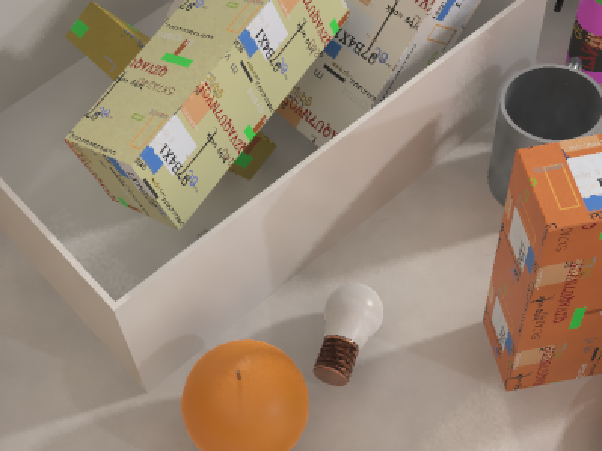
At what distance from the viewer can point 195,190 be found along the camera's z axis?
691 mm

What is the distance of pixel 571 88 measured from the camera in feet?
2.54

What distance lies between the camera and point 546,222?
56.1 centimetres

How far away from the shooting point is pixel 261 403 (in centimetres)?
64.8

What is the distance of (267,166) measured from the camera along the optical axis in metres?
0.84

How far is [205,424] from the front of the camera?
65.2 cm

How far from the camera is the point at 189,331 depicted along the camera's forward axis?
2.368 ft

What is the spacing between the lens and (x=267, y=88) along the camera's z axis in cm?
71.4

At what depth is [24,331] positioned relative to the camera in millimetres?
769
